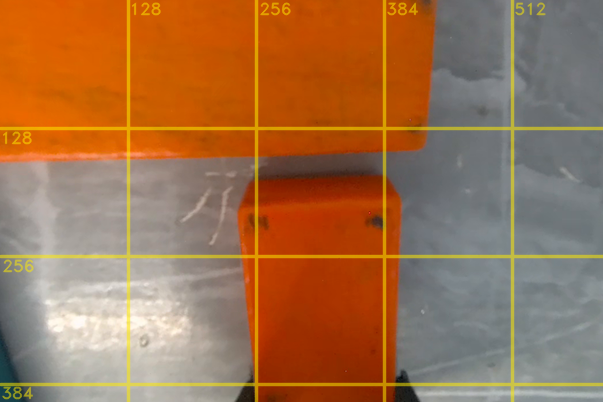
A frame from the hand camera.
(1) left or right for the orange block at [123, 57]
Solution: That's left.
